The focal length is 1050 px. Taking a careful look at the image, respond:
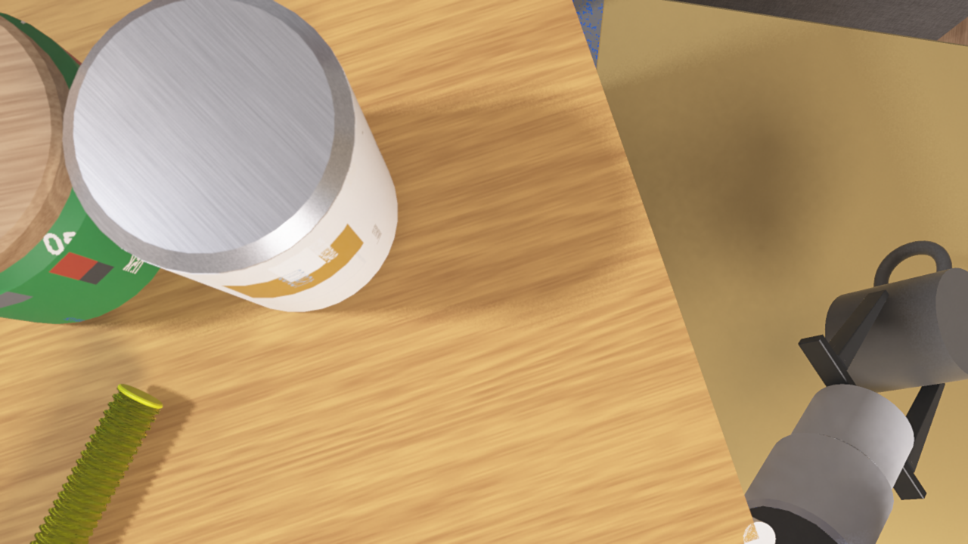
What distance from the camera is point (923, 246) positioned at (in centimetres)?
71.4

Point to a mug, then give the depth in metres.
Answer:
(910,325), 0.655 metres

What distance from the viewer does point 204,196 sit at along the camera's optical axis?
0.23 metres

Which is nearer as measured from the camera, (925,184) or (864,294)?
(864,294)

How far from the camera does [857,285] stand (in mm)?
838

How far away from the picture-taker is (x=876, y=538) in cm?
57.4

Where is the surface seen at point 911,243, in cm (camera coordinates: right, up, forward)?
(29.5, 2.0, 72.3)

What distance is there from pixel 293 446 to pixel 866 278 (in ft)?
2.03

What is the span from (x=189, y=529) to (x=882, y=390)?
1.675 ft

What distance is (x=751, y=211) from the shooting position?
0.84 m

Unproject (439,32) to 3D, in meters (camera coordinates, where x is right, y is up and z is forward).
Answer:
(-0.015, 0.083, 0.360)

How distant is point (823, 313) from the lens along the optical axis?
32.88 inches

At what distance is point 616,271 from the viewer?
0.35 meters

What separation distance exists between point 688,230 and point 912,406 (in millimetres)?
230

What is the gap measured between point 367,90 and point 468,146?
0.130 ft

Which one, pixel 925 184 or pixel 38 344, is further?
pixel 925 184

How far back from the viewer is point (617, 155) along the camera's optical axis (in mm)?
355

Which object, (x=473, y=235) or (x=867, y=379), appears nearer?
(x=473, y=235)
